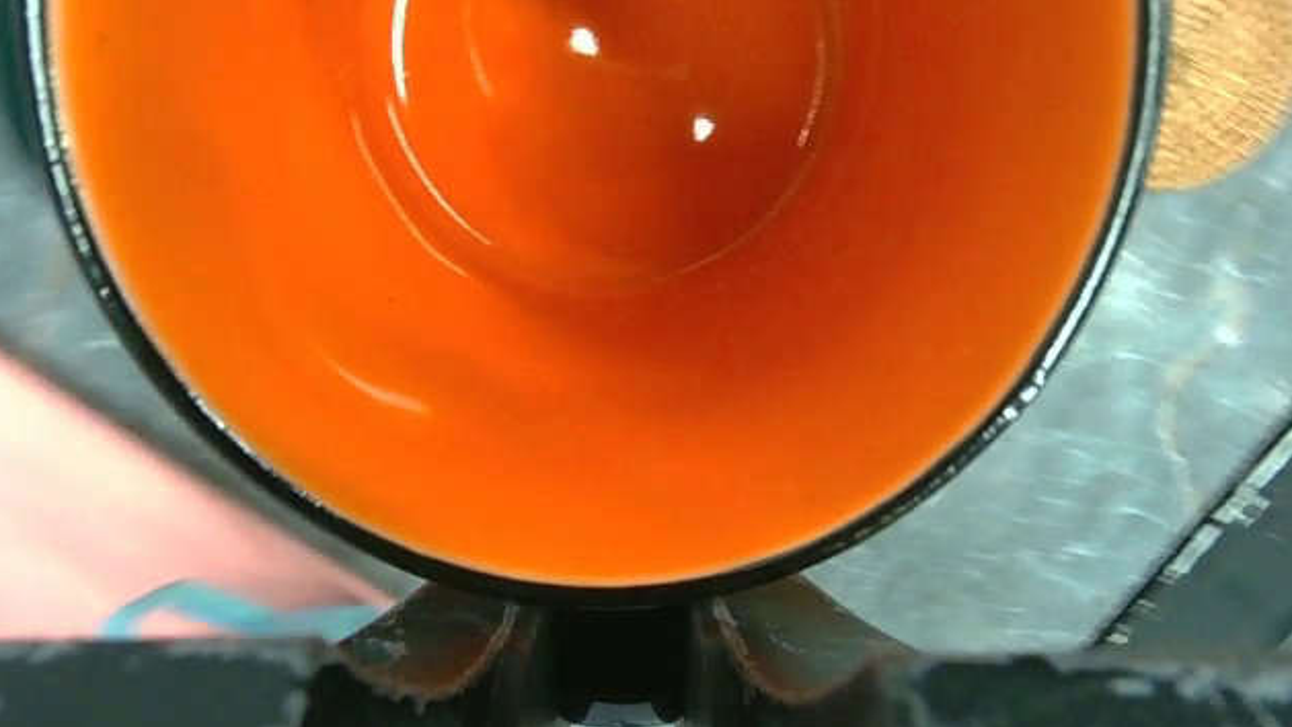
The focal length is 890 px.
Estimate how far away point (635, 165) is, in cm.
14.0
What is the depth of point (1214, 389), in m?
0.355
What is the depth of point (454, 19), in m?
0.133
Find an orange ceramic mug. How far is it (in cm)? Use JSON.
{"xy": [596, 173], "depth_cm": 14.0}
